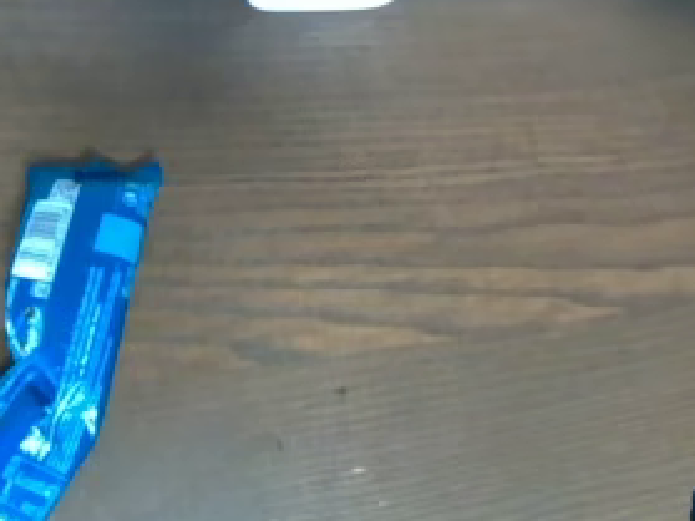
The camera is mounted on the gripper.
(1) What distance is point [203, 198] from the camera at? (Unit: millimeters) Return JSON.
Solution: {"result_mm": 387}
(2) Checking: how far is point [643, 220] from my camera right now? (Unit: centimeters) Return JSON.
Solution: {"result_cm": 45.6}
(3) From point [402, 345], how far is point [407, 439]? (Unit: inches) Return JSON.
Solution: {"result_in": 1.7}
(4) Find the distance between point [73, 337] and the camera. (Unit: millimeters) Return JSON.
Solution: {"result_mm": 320}
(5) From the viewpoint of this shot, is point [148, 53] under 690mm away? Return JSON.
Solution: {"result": true}
